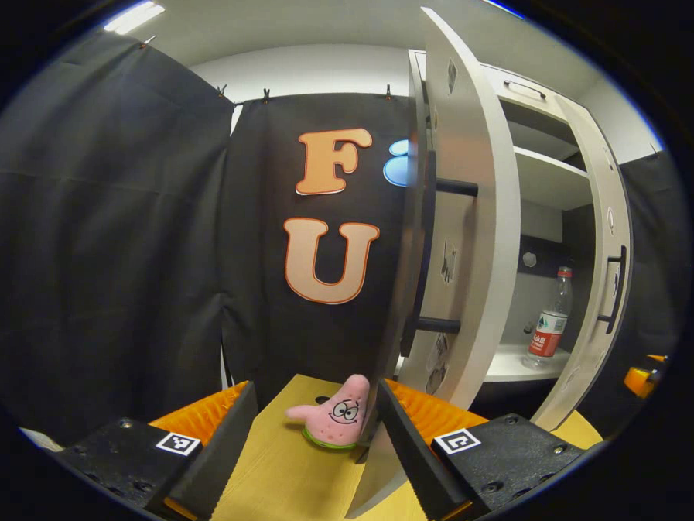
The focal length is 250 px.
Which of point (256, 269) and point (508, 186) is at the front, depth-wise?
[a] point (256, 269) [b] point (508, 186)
[b]
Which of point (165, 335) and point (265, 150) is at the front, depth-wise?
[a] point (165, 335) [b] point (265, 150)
[a]
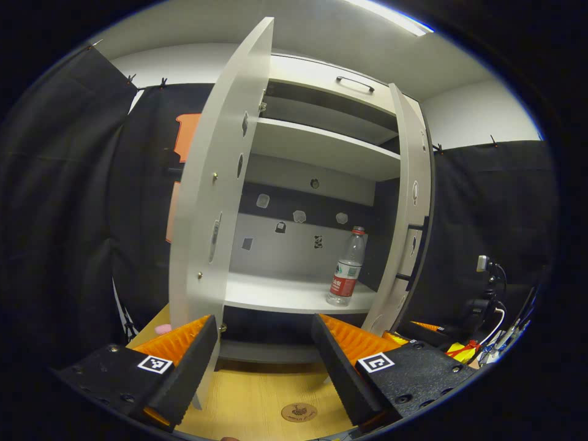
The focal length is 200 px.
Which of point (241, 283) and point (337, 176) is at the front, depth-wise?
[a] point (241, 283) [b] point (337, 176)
[a]
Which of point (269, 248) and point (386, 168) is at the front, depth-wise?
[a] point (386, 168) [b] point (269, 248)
[a]
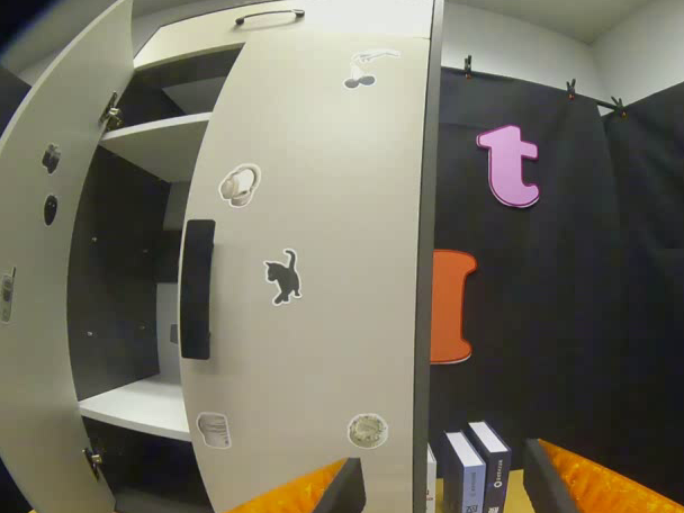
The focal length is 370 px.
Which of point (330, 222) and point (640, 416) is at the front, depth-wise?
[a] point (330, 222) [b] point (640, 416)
[a]
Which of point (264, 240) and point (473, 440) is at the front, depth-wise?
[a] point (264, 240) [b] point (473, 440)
[a]
